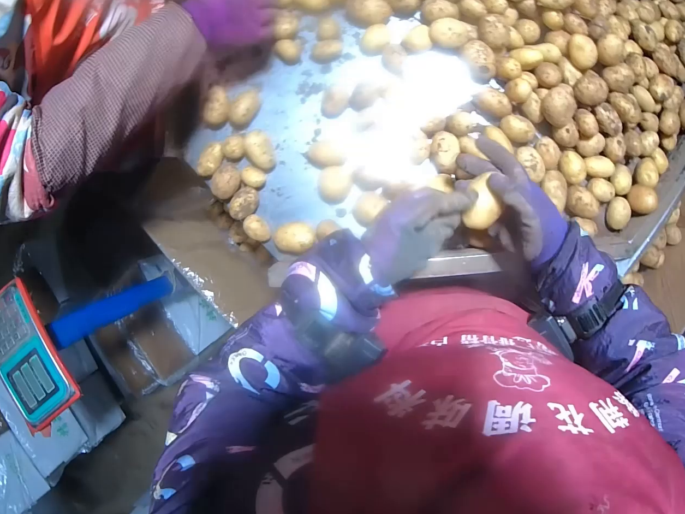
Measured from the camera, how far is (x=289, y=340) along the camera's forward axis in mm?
303

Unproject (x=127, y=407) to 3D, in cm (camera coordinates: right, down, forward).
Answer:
(-89.9, 62.4, 108.1)

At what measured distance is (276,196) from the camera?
476 mm

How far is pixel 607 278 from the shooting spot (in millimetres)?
259

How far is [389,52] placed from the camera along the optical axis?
0.406m

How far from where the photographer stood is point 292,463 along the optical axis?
0.154 meters

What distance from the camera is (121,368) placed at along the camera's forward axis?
1.071 metres

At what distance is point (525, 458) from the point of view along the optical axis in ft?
0.369

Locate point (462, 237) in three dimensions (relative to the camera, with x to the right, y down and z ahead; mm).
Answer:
(153, -25, 410)

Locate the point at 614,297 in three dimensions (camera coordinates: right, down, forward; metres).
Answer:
(0.273, 0.042, 0.255)

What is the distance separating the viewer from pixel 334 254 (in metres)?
0.337

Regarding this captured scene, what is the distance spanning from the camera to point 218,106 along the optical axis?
1.383 ft
